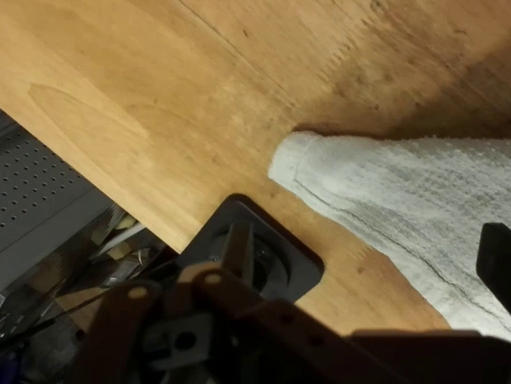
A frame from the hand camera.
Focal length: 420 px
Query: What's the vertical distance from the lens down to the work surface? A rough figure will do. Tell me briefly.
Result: The camera is at 0.20 metres.
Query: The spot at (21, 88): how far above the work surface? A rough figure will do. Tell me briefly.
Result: Its height is 0.00 metres.
